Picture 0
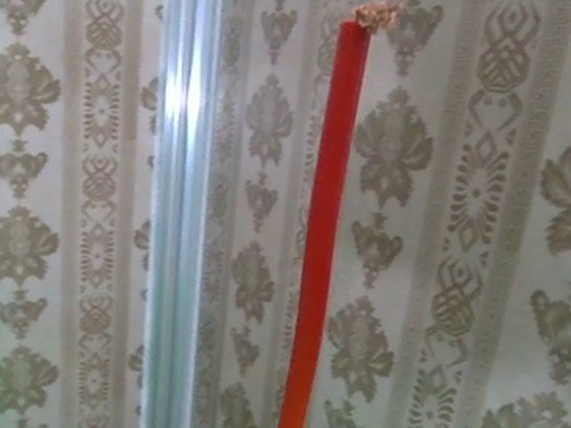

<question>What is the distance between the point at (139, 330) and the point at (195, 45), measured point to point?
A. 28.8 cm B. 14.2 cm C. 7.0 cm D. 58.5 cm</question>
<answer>A. 28.8 cm</answer>
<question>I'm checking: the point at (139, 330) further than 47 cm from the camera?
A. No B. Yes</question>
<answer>B. Yes</answer>
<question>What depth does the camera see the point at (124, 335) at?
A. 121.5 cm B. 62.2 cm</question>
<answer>B. 62.2 cm</answer>
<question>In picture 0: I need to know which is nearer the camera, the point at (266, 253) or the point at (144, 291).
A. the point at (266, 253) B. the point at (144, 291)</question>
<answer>A. the point at (266, 253)</answer>
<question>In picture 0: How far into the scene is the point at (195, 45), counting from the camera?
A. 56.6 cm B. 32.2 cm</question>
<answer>A. 56.6 cm</answer>
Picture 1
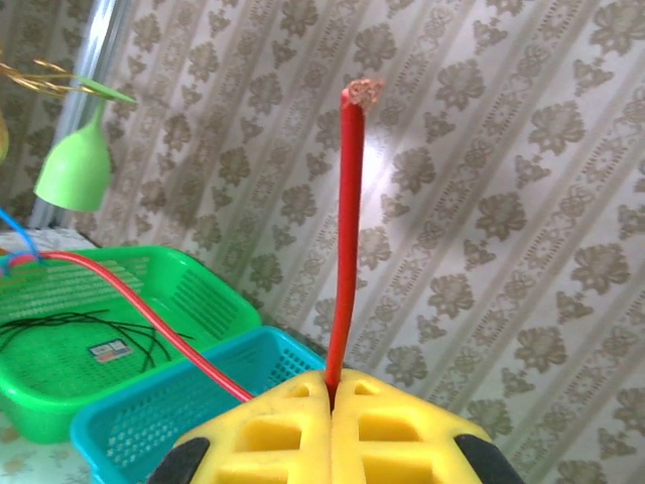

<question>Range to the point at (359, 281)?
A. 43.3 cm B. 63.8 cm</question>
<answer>B. 63.8 cm</answer>
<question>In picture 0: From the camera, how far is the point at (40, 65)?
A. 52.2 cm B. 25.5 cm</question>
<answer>A. 52.2 cm</answer>
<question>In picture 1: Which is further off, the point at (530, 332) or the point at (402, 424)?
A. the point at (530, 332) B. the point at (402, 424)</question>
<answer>A. the point at (530, 332)</answer>
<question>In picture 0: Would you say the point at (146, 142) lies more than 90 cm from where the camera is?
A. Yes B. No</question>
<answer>B. No</answer>
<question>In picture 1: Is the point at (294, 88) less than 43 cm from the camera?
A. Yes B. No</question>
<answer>B. No</answer>
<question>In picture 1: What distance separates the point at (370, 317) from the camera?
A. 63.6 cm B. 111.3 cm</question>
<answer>A. 63.6 cm</answer>
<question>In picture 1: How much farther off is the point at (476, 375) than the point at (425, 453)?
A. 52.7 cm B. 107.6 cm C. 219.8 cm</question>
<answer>A. 52.7 cm</answer>
